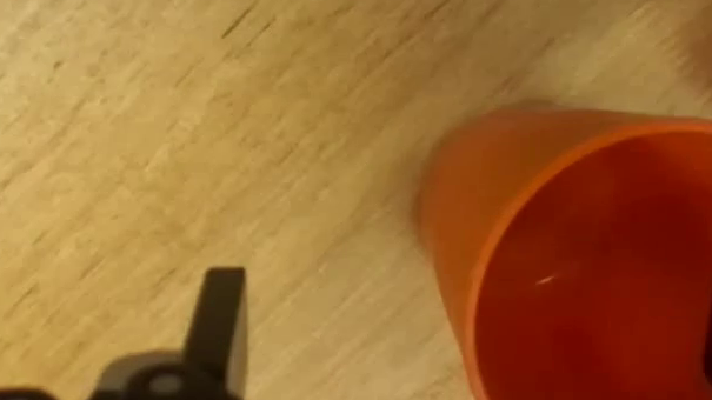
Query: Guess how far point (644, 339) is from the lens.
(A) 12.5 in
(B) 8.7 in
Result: B
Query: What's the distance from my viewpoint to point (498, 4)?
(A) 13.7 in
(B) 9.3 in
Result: B
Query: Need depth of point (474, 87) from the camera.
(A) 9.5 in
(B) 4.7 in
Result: A
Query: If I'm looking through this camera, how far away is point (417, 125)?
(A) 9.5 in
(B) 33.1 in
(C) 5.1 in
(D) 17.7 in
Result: A
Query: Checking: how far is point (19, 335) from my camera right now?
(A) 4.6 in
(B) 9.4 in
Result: B
